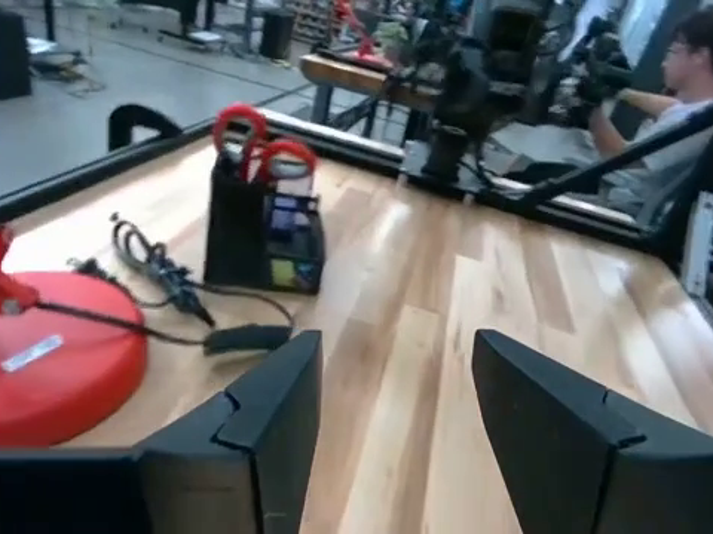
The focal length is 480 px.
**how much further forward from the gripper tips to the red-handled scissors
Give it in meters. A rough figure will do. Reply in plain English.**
The axial distance from the jaws to the red-handled scissors is 0.28 metres.

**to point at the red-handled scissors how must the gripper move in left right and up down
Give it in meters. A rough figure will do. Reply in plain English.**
You point straight at the red-handled scissors after moving 0.07 metres left and 0.00 metres up.

